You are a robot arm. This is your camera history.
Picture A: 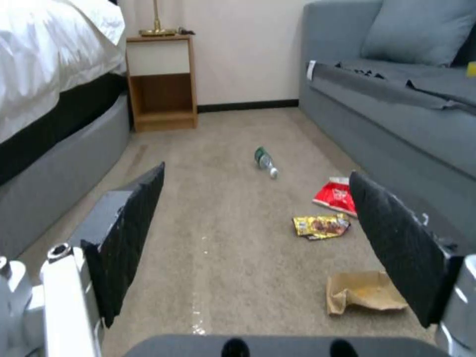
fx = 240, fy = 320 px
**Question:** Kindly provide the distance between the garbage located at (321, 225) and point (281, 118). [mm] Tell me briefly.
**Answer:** Roughly 1082 millimeters in a straight line.

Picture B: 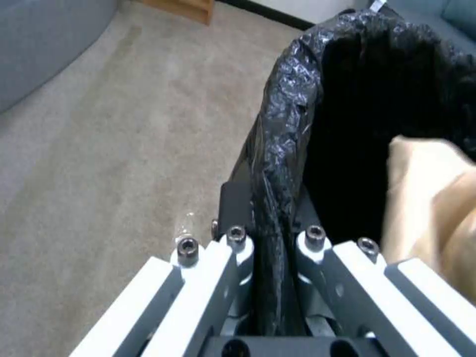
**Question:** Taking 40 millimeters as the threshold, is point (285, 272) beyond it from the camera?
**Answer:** Yes

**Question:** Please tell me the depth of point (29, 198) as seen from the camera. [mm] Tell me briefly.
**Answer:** Looks like 520 millimeters.

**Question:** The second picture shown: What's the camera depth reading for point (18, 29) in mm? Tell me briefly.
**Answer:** It's 607 millimeters away.

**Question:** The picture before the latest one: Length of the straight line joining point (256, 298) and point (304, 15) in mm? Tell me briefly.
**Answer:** Looks like 1647 millimeters.

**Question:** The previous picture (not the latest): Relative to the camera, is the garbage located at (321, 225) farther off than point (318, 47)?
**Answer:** No

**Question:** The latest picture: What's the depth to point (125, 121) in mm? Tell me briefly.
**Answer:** It's 716 millimeters away.

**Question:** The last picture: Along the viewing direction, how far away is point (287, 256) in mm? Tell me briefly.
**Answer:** 93 millimeters.

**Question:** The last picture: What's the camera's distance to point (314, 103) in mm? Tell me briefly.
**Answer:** 122 millimeters, roughly.

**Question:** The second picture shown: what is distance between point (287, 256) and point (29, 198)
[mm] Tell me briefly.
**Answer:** Just about 637 millimeters.

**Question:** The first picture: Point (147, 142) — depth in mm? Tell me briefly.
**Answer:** The depth is 1441 millimeters.

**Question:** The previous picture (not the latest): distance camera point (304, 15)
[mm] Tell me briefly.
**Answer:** It's roughly 1749 millimeters from the lens.

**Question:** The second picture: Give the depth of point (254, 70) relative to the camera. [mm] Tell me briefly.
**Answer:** Looks like 1092 millimeters.

